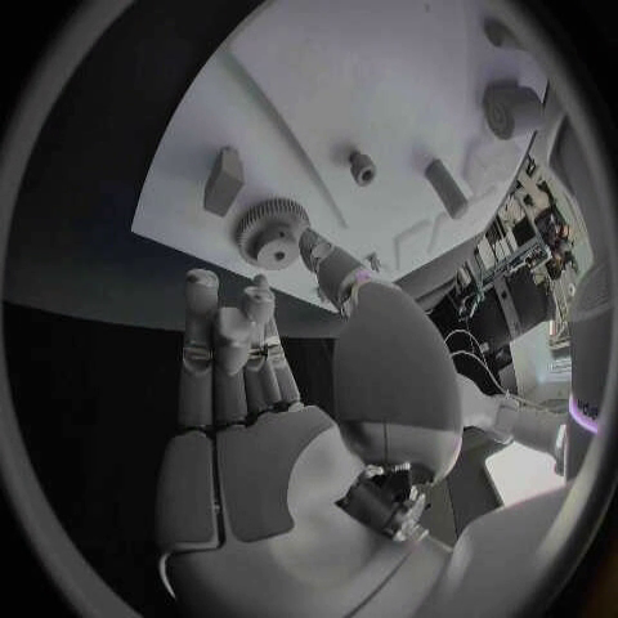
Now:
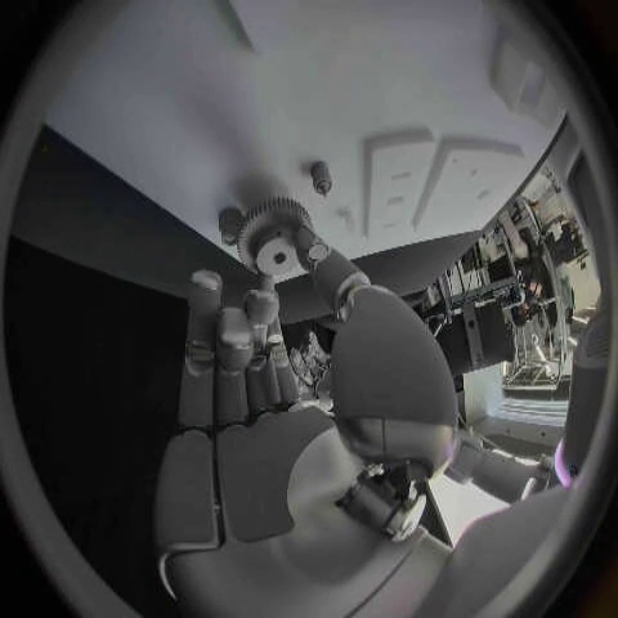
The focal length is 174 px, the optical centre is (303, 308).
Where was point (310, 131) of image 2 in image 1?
[369, 245]
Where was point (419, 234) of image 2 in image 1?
[434, 255]
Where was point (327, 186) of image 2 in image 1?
[378, 267]
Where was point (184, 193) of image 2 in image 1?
[298, 284]
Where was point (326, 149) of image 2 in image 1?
[376, 248]
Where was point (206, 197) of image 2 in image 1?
[310, 282]
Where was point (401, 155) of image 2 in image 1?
[414, 236]
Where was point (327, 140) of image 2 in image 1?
[376, 245]
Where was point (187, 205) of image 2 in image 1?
[297, 288]
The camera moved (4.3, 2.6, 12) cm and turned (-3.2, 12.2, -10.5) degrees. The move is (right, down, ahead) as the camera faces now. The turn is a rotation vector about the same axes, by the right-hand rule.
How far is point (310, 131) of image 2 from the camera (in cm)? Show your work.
In image 1: (369, 245)
Lens distortion: too large to triangulate
Depth ≈ 8.7 cm
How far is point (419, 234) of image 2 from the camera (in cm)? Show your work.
In image 1: (434, 255)
Lens distortion: too large to triangulate
Depth ≈ 21.0 cm
